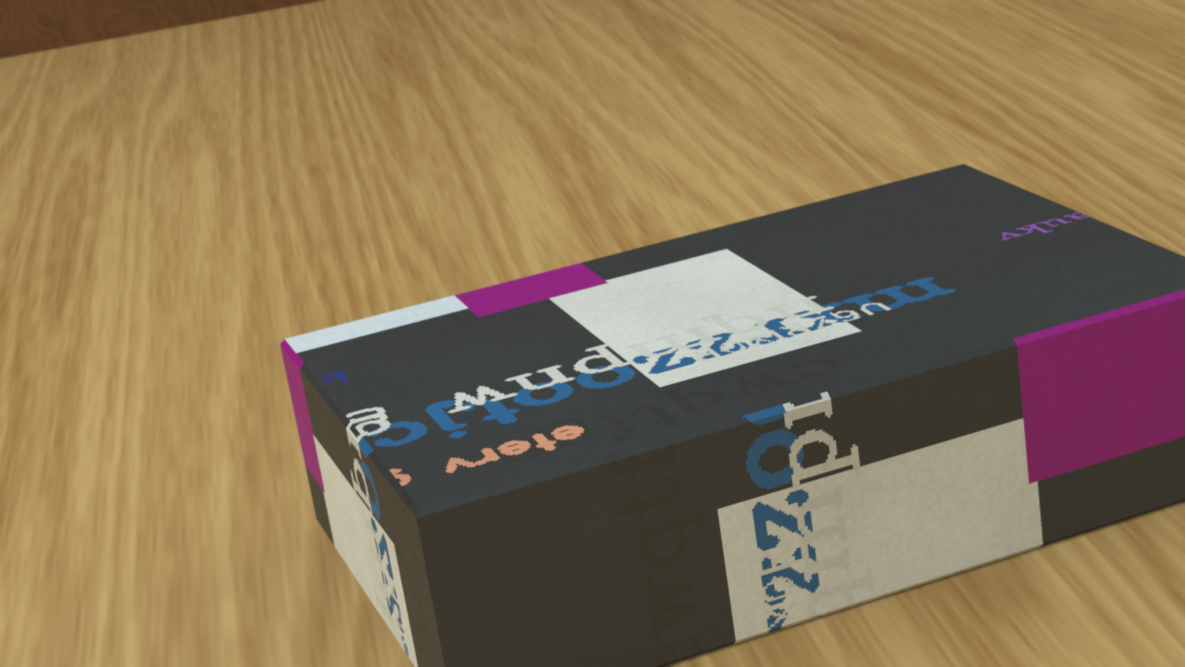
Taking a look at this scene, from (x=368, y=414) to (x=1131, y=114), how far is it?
0.819ft

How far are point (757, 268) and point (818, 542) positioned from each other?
58 millimetres

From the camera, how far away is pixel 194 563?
0.343 metres

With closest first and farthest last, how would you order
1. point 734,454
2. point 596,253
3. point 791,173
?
point 734,454, point 596,253, point 791,173

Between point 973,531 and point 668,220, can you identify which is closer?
point 973,531

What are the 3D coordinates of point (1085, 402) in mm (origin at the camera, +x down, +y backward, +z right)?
(9, -302, 67)

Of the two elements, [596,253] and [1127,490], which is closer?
[1127,490]

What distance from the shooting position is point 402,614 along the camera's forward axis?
0.977ft

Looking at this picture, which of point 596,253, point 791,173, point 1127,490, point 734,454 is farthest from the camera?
point 791,173

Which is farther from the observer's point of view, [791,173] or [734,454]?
[791,173]

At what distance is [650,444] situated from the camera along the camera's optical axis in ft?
0.921

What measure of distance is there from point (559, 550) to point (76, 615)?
9.1 cm

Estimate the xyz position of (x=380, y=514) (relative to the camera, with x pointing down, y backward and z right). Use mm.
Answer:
(24, -294, -28)

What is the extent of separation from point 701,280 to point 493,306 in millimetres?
32

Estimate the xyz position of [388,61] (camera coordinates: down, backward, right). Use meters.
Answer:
(-0.080, -0.656, -0.060)

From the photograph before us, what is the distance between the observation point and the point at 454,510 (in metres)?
0.273

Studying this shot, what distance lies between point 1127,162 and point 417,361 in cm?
20.1

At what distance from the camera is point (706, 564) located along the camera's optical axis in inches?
11.33

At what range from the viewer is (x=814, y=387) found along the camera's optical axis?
29.0 centimetres

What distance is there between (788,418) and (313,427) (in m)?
0.079

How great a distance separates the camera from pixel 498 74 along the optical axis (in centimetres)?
62.0

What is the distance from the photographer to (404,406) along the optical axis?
0.305 meters

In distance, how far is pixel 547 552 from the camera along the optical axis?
27.9cm
